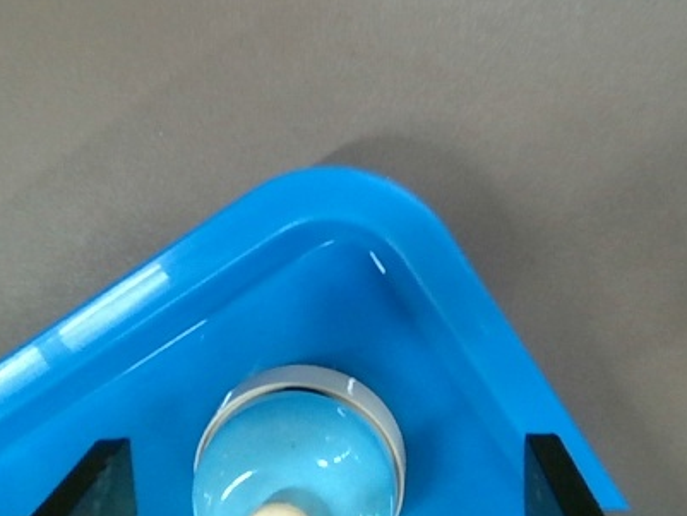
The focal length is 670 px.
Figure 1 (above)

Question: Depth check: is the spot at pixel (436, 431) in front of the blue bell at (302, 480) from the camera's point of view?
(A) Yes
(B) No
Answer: B

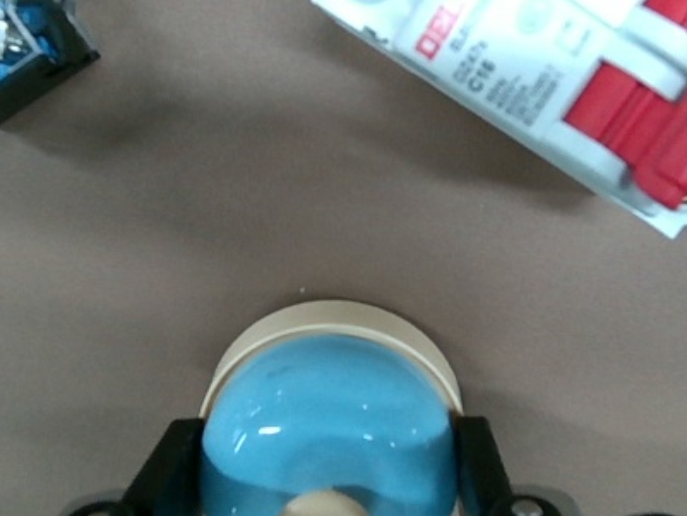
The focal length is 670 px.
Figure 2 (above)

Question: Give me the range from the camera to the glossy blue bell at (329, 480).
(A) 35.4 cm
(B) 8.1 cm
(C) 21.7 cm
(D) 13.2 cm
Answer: D

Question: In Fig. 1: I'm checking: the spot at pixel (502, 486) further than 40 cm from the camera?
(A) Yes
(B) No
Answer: B

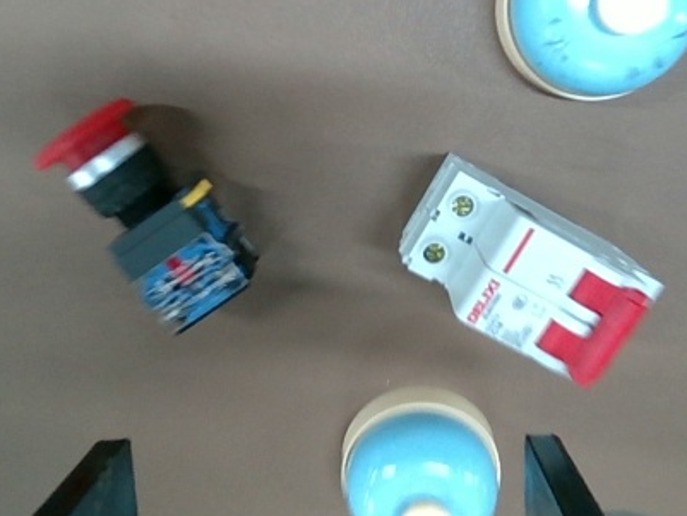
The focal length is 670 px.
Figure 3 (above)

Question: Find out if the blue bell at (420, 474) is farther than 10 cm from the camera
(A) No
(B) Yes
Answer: B

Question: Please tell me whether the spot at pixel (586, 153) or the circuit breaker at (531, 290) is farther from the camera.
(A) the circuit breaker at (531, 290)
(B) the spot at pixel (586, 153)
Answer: B

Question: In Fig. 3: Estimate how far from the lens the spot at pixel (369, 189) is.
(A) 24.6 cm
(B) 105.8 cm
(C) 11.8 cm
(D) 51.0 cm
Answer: A

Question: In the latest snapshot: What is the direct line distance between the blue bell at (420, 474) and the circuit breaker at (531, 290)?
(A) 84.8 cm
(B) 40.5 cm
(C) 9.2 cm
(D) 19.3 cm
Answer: C

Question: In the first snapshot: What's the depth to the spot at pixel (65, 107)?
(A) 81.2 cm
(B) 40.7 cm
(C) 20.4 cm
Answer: C

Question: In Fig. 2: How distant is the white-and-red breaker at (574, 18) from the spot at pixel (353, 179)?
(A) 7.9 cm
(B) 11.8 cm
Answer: A

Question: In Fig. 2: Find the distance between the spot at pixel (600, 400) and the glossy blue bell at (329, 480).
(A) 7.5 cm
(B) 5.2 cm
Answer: A

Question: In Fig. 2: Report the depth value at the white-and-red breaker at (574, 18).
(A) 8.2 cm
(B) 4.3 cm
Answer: A

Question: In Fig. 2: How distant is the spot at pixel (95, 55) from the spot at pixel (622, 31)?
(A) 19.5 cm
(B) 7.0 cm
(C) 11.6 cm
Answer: C

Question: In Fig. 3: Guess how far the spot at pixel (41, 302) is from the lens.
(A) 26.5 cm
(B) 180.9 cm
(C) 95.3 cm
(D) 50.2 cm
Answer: A

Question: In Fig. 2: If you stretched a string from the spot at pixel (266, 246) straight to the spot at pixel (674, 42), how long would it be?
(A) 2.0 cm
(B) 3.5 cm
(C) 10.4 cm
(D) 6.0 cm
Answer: C

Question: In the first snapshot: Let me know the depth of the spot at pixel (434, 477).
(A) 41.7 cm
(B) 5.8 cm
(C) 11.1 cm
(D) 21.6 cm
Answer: D

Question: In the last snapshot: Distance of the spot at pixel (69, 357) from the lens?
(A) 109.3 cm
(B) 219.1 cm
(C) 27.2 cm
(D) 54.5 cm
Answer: C

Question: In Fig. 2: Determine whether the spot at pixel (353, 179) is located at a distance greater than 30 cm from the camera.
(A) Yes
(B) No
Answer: B

